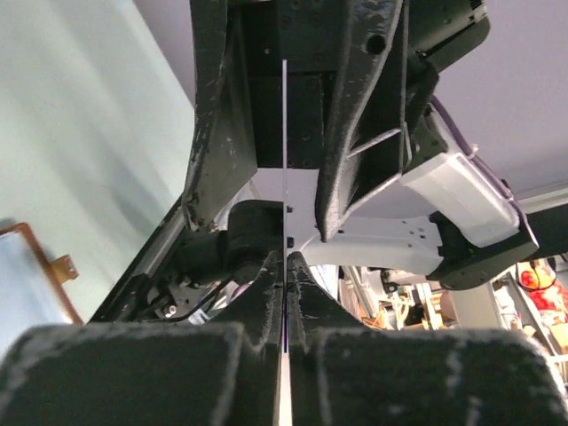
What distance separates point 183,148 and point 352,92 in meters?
0.485

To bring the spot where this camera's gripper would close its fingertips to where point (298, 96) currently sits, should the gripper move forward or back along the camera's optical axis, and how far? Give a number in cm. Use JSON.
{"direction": "forward", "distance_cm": 4.4}

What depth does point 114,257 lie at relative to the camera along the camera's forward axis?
40.4cm

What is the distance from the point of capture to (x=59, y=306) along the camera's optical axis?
32.1cm

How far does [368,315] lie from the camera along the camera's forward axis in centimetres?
148.0

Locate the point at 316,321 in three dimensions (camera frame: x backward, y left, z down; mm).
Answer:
(-82, -7, 23)

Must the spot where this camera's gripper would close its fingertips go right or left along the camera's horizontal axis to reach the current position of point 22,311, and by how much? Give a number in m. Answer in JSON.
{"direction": "left", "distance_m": 0.201}

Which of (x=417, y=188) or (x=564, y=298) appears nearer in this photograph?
(x=417, y=188)

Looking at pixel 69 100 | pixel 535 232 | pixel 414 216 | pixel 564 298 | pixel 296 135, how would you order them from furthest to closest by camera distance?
1. pixel 564 298
2. pixel 535 232
3. pixel 414 216
4. pixel 69 100
5. pixel 296 135

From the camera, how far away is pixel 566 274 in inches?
152.25

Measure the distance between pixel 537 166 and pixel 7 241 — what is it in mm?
790

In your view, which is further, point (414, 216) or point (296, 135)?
point (414, 216)

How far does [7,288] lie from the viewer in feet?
0.945

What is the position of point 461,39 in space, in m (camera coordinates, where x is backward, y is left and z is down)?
(-0.244, -0.115, -0.113)

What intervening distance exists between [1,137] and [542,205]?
82.2 centimetres

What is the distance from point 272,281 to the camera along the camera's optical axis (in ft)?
0.365

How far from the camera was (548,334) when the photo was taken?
3.503 metres

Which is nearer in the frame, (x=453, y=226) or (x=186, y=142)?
(x=453, y=226)

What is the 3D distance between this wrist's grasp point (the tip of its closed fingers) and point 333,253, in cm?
30.5

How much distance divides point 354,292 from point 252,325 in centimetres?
139.5

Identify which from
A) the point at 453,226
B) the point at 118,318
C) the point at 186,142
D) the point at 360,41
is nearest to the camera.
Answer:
the point at 360,41

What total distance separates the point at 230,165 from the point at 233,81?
3.9cm

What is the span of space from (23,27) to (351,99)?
398 millimetres

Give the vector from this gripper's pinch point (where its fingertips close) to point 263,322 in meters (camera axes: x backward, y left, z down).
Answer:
(0.067, 0.006, 0.004)

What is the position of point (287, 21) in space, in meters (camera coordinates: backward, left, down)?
(-0.176, -0.001, -0.088)

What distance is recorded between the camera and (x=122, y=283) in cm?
40.9

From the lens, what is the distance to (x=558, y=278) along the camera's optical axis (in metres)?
3.881
